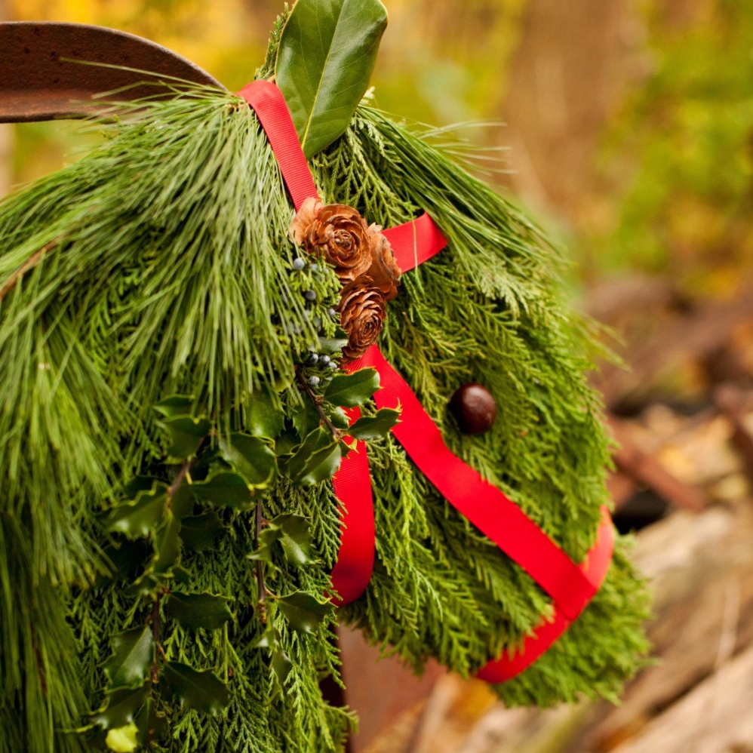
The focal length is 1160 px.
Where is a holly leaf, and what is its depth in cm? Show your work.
Position in the image: (198, 610)
Opposite edges: (164, 605), (232, 615)
Size in the image = sqrt((232 - 164)^2 + (615 - 605)^2) = 69 px
Physical size: about 3.9 cm
Distance = focal length * physical size / size in the image = 1160 * 3.9 / 69 = 65.6 cm
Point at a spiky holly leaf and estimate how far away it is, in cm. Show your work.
Position in the image: (225, 491)
Opposite edges: (191, 485), (253, 497)
Size in the image = sqrt((253 - 191)^2 + (497 - 485)^2) = 63 px
Physical size: about 3.5 cm
Distance = focal length * physical size / size in the image = 1160 * 3.5 / 63 = 64.4 cm
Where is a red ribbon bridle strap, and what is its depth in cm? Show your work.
Position in the image: (477, 495)
Opposite edges: (358, 361), (582, 608)
Size in the image = sqrt((582 - 358)^2 + (608 - 361)^2) = 333 px
Physical size: about 23.2 cm
Distance = focal length * physical size / size in the image = 1160 * 23.2 / 333 = 80.8 cm
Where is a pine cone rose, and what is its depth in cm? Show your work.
Position in the image: (361, 316)
Opposite edges: (354, 360), (366, 277)
Size in the image = sqrt((366 - 354)^2 + (360 - 277)^2) = 84 px
Physical size: about 5.2 cm
Distance = focal length * physical size / size in the image = 1160 * 5.2 / 84 = 71.8 cm
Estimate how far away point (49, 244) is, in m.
0.66
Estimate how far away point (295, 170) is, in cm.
72.2
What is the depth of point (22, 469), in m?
0.64
